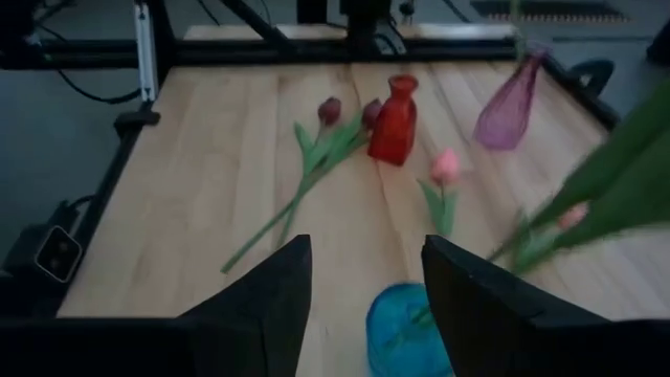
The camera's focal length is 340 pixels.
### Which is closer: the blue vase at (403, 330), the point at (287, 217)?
blue vase at (403, 330)

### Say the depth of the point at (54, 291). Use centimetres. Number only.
31.3

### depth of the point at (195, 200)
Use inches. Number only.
16.0

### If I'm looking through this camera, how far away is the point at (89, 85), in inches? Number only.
24.3

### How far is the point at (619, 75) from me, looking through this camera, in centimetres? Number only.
231.1

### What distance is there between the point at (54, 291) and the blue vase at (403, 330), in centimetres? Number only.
31.9

